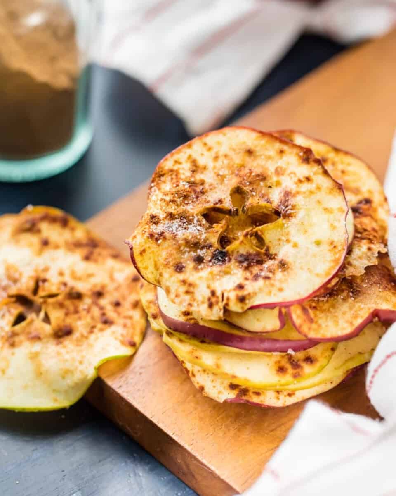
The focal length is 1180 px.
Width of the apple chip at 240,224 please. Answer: Approx. 6.8cm.
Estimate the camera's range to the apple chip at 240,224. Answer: Approx. 37.1cm.
